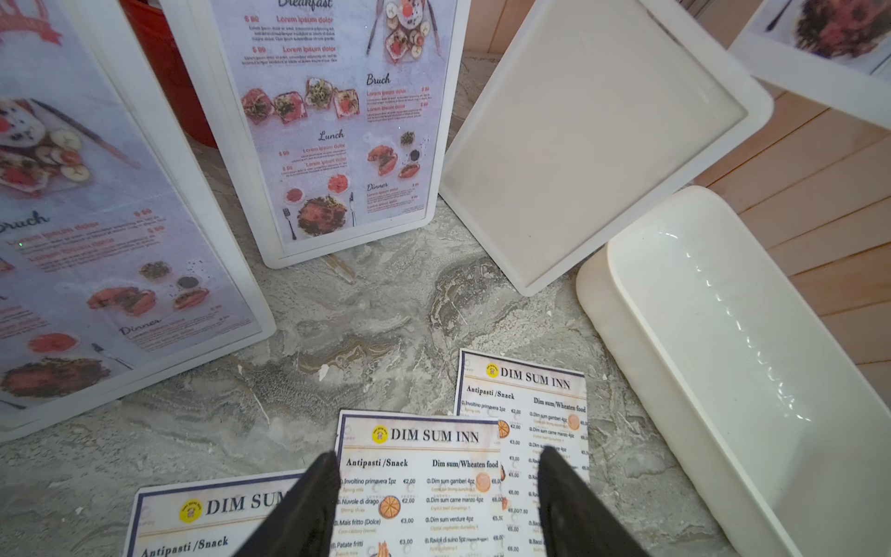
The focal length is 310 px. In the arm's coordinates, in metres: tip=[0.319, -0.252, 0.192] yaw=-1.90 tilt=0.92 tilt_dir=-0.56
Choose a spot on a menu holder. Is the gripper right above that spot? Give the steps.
Menu holder: pixel (326, 82)
Where the gripper would land: (376, 445)
Gap right in the picture ≈ -0.058 m
Gap up in the picture ≈ 0.192 m
Picture right, in the arm's axes = (cos(yaw), sin(yaw)) = (cos(-1.90), sin(-1.90)) = (-0.323, -0.946)
Picture up, in the arm's axes = (-sin(yaw), cos(yaw)) = (0.946, -0.323)
Move = gap right × picture right + gap up × picture up = -0.058 × (-0.323, -0.946) + 0.192 × (0.946, -0.323) = (0.200, -0.007) m
New position = tip + move = (0.319, -0.252) + (0.200, -0.007) = (0.519, -0.259) m
Distance to move = √(0.200² + (-0.007)²) = 0.200 m
Lined up (within 0.02 m)? 0.200 ≥ 0.02, so no
